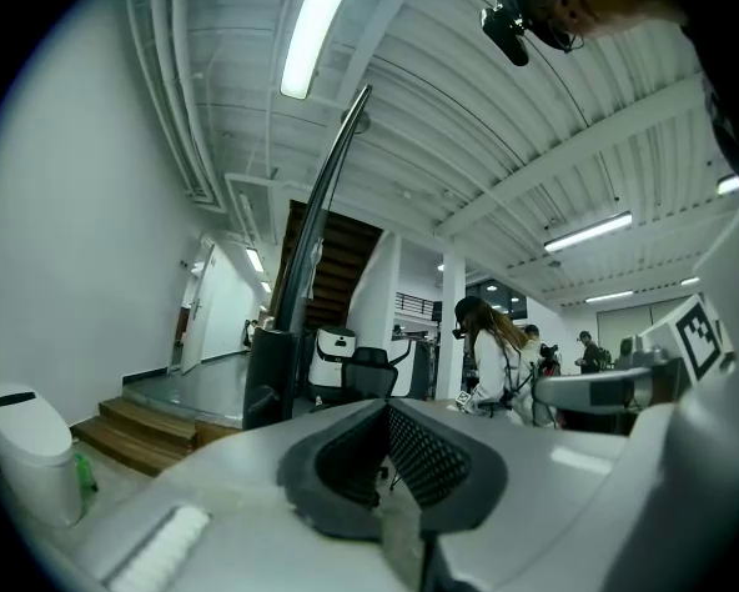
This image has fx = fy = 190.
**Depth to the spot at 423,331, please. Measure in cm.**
437.4 cm

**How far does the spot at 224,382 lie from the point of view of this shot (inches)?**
87.4 in

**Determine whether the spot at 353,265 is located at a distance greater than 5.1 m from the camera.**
no

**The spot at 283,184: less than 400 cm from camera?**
yes

